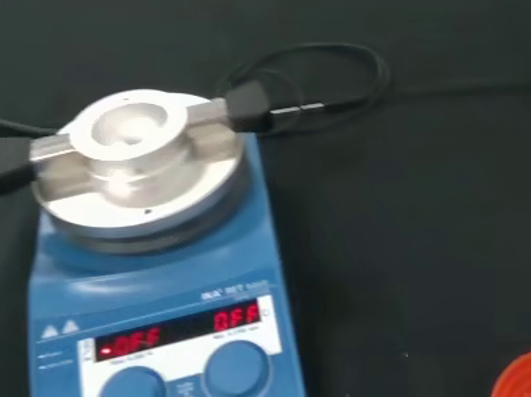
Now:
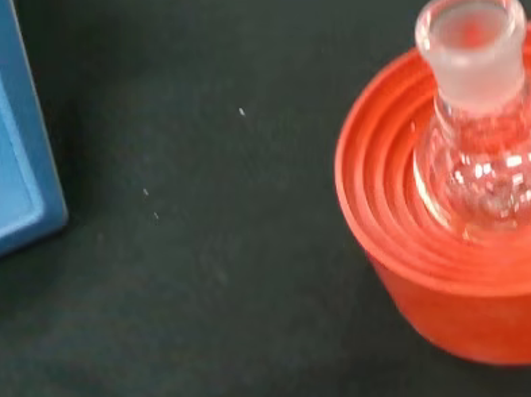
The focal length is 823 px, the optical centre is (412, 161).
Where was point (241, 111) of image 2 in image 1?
[405, 354]
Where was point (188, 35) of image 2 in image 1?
[373, 298]
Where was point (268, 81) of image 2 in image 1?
[423, 339]
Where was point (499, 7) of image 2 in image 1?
out of view
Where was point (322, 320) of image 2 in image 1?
out of view
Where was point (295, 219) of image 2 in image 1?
out of view
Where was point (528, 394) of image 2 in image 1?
out of view
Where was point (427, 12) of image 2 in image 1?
out of view
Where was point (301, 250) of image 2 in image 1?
out of view
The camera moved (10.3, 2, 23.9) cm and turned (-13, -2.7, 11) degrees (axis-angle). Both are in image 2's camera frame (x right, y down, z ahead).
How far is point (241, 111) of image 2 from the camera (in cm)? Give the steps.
Match in image 1: (405, 354)
Lens distortion: small
Without the rotation = (405, 354) rotated by (13, 2.7, -11) degrees = (462, 159)
Disparity in x = 462 - 241 = 221 px
Pixels from centre = 462 - 412 = 50 px
Depth = (focal length · move right - pixels from centre · move ahead) / disparity = (823 · 10.3 - 50 · 23.9) / 221 = (8476.9 - 1195) / 221 = 7281.9 / 221 = 32.9 cm
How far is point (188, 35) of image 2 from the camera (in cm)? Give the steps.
Match in image 1: (373, 298)
Lens distortion: small
Without the rotation = (373, 298) rotated by (13, 2.7, -11) degrees = (421, 112)
Disparity in x = 421 - 188 = 233 px
Pixels from centre = 421 - 412 = 9 px
Depth = (focal length · move right - pixels from centre · move ahead) / disparity = (823 · 10.3 - 9 · 23.9) / 233 = (8476.9 - 215.1) / 233 = 8261.8 / 233 = 35.5 cm
